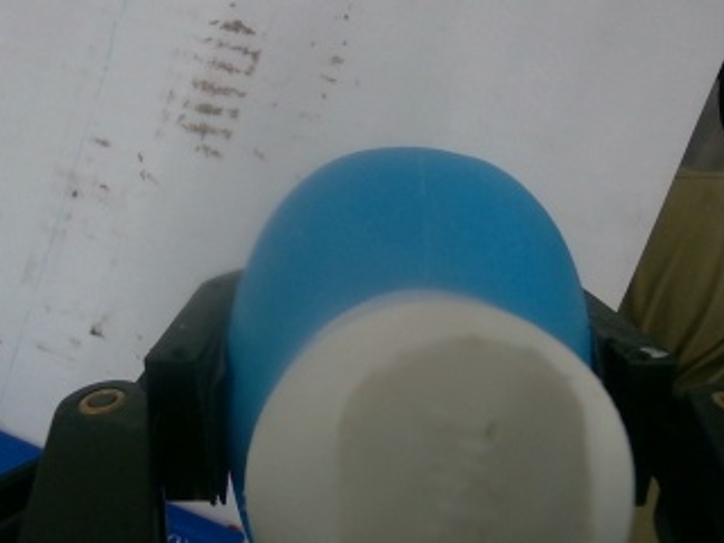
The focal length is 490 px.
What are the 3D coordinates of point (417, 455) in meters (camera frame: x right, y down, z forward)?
(0.007, 0.022, 0.060)

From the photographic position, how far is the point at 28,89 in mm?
256

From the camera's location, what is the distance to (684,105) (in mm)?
257

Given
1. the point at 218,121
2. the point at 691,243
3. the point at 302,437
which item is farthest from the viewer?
the point at 691,243

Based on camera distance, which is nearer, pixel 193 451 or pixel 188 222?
pixel 193 451

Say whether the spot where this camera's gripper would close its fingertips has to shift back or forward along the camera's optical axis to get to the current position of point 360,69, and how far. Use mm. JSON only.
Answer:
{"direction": "forward", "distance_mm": 142}

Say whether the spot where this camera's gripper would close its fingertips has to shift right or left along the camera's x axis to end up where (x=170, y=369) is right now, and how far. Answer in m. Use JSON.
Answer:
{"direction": "left", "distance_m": 0.033}

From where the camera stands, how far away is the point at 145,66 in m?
0.26

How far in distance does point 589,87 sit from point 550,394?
243 mm

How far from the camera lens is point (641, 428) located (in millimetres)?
78

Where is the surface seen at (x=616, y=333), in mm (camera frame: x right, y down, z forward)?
(44, 11, 87)

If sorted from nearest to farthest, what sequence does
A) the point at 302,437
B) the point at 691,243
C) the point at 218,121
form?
the point at 302,437
the point at 218,121
the point at 691,243

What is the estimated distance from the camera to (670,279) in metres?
0.39

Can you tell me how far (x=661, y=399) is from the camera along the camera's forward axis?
77 mm

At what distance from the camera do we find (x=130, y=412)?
66mm

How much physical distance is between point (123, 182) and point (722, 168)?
1014 mm

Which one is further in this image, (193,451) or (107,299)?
(107,299)

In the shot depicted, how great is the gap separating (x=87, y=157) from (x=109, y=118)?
0.079ft

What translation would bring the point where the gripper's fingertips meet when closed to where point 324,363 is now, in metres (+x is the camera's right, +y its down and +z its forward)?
(-0.009, 0.004, -0.053)

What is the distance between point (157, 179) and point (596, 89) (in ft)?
0.77

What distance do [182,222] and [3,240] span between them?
102 millimetres

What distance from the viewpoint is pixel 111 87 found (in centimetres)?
25.6

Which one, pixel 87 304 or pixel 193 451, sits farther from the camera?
pixel 87 304

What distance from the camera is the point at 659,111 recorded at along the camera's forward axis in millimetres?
257

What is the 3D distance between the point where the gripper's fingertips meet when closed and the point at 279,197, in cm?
16.0

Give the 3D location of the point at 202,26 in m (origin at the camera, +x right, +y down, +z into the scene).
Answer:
(-0.084, -0.129, 0.254)

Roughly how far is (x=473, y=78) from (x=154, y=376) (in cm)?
23.4
